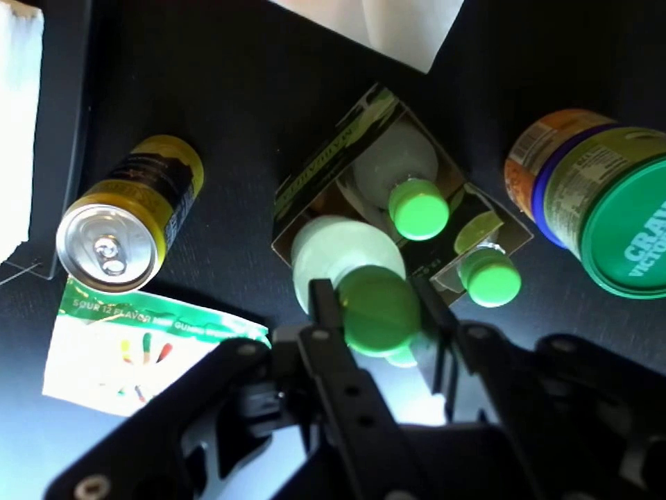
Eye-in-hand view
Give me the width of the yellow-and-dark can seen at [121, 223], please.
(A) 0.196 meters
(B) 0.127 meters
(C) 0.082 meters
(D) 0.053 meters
(D)

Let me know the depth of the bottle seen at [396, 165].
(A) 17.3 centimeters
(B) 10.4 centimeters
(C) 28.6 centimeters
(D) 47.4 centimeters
(C)

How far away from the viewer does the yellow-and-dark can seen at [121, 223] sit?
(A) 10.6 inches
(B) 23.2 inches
(A)

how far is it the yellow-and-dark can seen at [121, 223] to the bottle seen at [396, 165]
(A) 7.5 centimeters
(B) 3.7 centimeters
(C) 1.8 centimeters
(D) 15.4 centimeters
(D)

